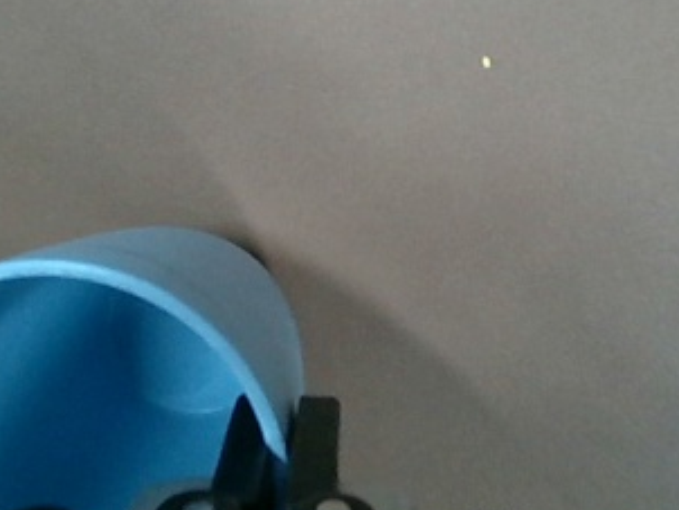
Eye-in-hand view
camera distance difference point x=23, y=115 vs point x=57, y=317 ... 4 cm
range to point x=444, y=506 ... 26 cm
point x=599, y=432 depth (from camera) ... 25 cm
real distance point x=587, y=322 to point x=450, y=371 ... 4 cm
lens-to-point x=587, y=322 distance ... 24 cm
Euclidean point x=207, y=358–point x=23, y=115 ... 9 cm
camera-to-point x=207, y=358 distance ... 24 cm
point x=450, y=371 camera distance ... 25 cm
